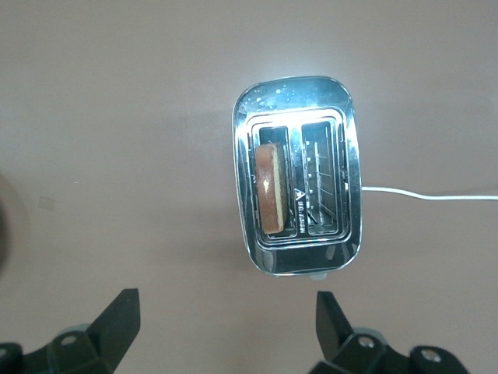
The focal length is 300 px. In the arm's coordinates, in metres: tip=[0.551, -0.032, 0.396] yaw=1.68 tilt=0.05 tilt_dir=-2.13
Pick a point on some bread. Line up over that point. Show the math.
Bread: pixel (270, 187)
Where the gripper would land: (248, 220)
Gap right in the image ≈ 0.026 m
Gap up in the image ≈ 0.046 m
Image right, in the arm's axes = (cos(yaw), sin(yaw)) = (cos(1.68), sin(1.68)) = (-0.109, 0.994)
Image up, in the arm's axes = (-sin(yaw), cos(yaw)) = (-0.994, -0.109)
Move = gap right × image right + gap up × image up = 0.026 × (-0.109, 0.994) + 0.046 × (-0.994, -0.109) = (-0.049, 0.021) m
Target = tip + move = (0.551, -0.032) + (-0.049, 0.021) = (0.502, -0.011) m
Distance to move = √((-0.049)² + 0.021²) = 0.053 m
Lined up before moving (within 0.02 m)? 0.053 ≥ 0.02, so no
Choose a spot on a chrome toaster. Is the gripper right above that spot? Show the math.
Chrome toaster: pixel (295, 93)
Where the gripper would land: (248, 220)
Gap right in the image ≈ 0.058 m
Gap up in the image ≈ 0.156 m
Image right, in the arm's axes = (cos(yaw), sin(yaw)) = (cos(1.68), sin(1.68)) = (-0.109, 0.994)
Image up, in the arm's axes = (-sin(yaw), cos(yaw)) = (-0.994, -0.109)
Move = gap right × image right + gap up × image up = 0.058 × (-0.109, 0.994) + 0.156 × (-0.994, -0.109) = (-0.161, 0.041) m
Target = tip + move = (0.551, -0.032) + (-0.161, 0.041) = (0.390, 0.009) m
Distance to move = √((-0.161)² + 0.041²) = 0.166 m
Lined up (within 0.02 m)? 0.166 ≥ 0.02, so no
